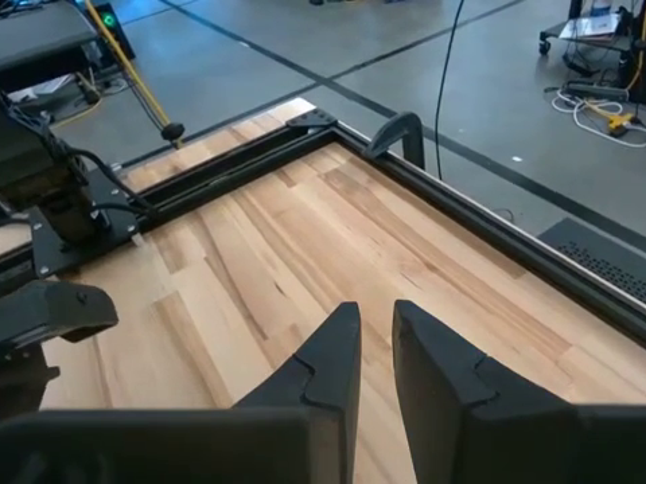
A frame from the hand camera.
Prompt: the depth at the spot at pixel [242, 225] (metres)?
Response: around 0.55 metres

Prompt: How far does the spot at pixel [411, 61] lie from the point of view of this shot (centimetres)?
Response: around 299 centimetres

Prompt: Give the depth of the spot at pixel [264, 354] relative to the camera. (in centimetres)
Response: around 40 centimetres

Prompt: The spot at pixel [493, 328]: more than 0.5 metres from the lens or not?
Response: no

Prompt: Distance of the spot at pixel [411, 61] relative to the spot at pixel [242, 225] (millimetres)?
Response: around 2824 millimetres

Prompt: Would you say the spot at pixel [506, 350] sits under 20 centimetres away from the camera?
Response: no

